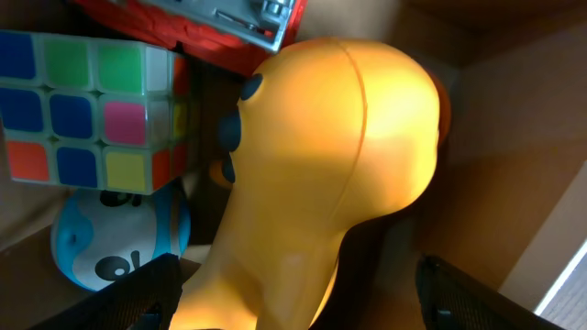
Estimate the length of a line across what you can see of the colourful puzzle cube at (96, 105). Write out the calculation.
Real span ≈ 5.3 cm
Edge pixels: (89, 187), (102, 40)
Span in pixels = sqrt((102 - 89)^2 + (187 - 40)^2) = 148 px
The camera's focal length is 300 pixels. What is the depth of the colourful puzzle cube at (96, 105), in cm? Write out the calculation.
Depth = focal length * real span / span in pixels = 300 * 5.3 / 148 = 10.7 cm
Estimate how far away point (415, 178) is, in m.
0.088
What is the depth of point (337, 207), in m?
0.088
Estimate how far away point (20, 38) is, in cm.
9.6
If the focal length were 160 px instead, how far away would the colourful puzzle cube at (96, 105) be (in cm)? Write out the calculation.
Depth = focal length * real span / span in pixels = 160 * 5.3 / 148 = 5.7 cm
